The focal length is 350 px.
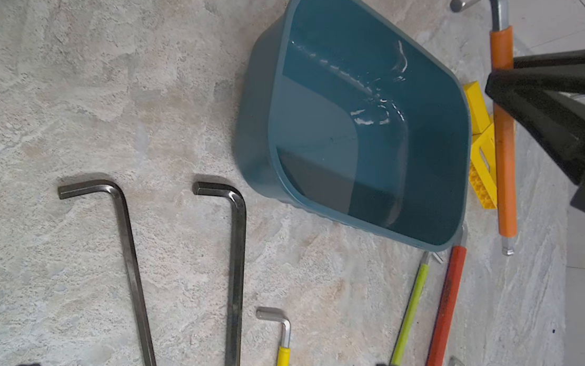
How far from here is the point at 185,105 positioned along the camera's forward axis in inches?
10.15

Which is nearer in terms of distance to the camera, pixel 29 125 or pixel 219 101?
pixel 29 125

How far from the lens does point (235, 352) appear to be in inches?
10.68

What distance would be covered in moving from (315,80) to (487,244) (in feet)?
1.165

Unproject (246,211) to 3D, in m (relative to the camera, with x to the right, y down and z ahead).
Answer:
(-0.039, 0.022, 0.283)

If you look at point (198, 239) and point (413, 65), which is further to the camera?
point (413, 65)

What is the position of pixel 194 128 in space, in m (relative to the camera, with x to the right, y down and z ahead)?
(-0.077, -0.039, 0.263)

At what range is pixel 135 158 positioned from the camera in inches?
9.08

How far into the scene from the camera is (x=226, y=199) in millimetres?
281

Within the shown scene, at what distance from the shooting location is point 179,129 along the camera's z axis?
0.254m

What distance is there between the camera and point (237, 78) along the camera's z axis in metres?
0.291

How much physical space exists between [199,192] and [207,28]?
0.408 ft

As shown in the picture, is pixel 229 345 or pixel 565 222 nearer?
pixel 229 345

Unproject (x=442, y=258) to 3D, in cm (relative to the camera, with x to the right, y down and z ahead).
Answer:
(16.7, 8.4, 47.4)

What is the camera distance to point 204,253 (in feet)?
0.869

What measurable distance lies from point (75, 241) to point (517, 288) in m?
0.611

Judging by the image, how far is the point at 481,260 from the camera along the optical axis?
1.767 feet

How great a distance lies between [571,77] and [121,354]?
326 mm

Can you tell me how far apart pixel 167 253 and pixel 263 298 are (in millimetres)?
96

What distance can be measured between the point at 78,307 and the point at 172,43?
0.187 m

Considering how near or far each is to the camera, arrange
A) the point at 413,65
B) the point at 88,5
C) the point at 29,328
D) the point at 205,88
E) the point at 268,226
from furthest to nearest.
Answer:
the point at 413,65 → the point at 268,226 → the point at 205,88 → the point at 88,5 → the point at 29,328

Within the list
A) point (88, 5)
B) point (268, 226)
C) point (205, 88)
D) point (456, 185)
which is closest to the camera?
point (88, 5)

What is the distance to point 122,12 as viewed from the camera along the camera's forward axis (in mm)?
228
